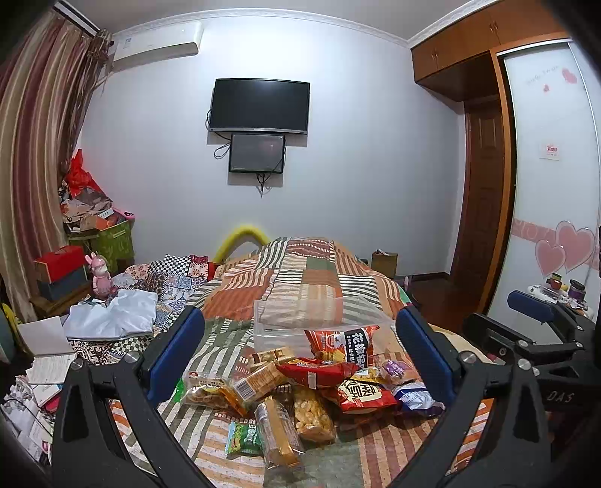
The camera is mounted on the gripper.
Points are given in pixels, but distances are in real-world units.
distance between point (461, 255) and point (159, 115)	312 centimetres
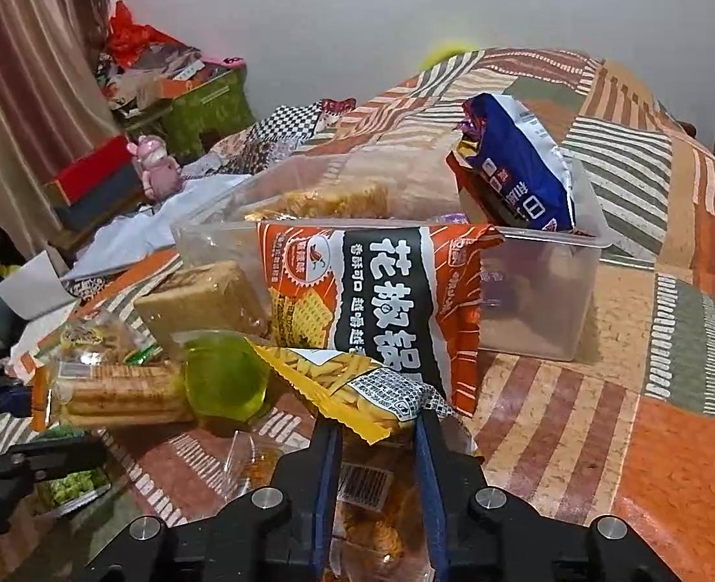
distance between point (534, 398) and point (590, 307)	8 centimetres
